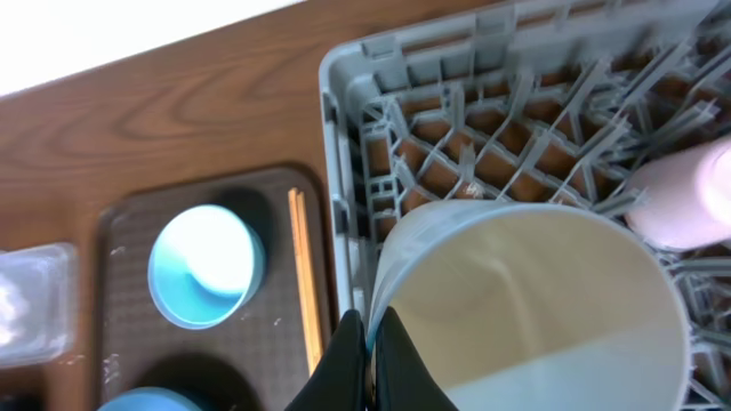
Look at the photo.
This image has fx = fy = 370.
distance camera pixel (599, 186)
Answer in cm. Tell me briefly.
The camera sees pixel (599, 186) at a depth of 33.2 cm.
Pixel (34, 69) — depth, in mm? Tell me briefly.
The range from the camera to pixel (34, 69) is 520 mm.
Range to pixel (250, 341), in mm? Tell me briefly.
In camera coordinates, pixel (250, 341) has a depth of 393 mm.
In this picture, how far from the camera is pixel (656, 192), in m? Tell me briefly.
From where the picture was taken, pixel (656, 192) is about 0.268 m away.
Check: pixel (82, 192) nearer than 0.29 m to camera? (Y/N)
N.
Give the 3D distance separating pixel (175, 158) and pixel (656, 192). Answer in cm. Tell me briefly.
Going straight from pixel (175, 158) to pixel (656, 192) covers 49.2 cm.
